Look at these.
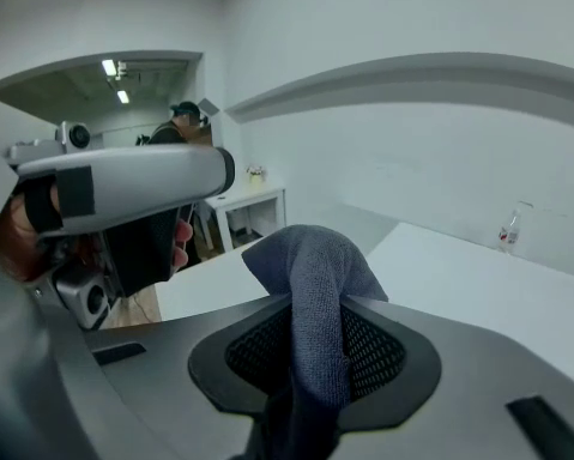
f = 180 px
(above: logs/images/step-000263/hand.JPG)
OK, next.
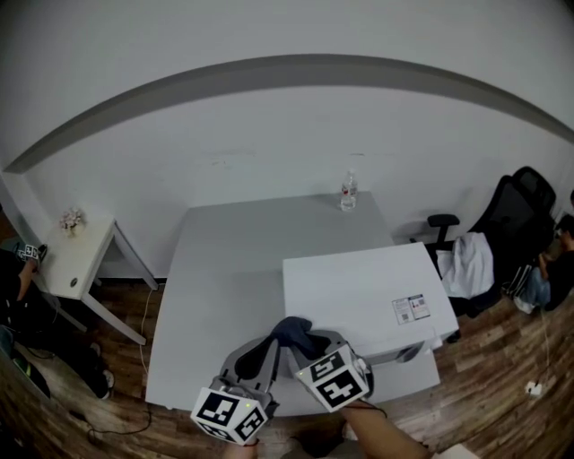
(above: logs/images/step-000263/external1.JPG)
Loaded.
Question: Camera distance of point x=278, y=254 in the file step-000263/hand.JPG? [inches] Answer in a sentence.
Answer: That's 4.7 inches.

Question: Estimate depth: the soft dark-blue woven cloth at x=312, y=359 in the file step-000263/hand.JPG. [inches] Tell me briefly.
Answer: About 3.2 inches from the camera.

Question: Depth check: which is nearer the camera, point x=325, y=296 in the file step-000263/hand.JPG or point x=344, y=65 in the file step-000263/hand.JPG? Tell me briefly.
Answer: Closer: point x=325, y=296 in the file step-000263/hand.JPG

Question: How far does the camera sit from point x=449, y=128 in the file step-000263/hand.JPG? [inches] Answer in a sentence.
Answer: Point x=449, y=128 in the file step-000263/hand.JPG sits about 18.9 inches away.

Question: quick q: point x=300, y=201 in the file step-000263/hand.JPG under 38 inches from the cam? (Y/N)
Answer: N.

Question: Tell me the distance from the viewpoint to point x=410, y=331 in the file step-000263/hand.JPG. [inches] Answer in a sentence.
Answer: It's roughly 2.4 inches from the lens.

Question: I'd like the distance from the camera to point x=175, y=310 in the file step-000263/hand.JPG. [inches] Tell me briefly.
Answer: 17.7 inches or so.

